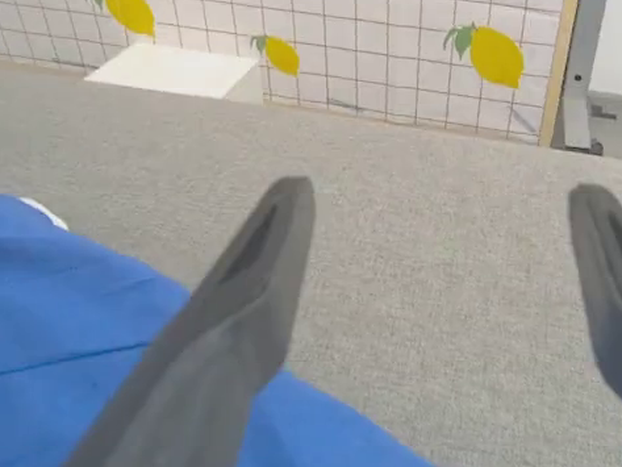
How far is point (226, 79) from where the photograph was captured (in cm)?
97.9

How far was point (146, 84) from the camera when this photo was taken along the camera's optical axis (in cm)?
97.0

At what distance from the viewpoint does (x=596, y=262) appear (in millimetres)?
86

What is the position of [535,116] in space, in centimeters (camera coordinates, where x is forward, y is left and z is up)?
(91.4, -33.3, 17.0)

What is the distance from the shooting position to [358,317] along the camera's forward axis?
32.3 centimetres

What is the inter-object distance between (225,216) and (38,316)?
13.4cm

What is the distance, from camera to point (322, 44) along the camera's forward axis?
0.966 meters

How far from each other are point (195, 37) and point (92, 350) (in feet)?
2.811

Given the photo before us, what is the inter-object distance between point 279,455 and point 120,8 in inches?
37.92

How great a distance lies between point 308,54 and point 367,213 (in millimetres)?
657

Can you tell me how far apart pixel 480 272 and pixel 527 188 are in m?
0.092

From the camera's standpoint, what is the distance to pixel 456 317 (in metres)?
0.319

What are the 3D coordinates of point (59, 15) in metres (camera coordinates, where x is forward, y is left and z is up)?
(1.104, 0.409, 0.360)

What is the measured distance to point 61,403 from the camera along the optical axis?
0.258m

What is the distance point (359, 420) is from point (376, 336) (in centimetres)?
6.2

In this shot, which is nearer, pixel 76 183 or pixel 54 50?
pixel 76 183

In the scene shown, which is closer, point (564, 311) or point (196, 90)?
point (564, 311)

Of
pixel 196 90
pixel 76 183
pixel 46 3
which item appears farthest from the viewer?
pixel 46 3

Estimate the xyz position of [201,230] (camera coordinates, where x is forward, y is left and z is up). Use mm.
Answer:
(377, 58, 2)

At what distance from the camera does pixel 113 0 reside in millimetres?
1048

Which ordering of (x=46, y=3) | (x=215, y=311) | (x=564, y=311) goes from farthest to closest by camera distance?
(x=46, y=3), (x=564, y=311), (x=215, y=311)

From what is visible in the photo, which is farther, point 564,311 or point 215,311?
point 564,311

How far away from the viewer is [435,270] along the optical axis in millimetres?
345
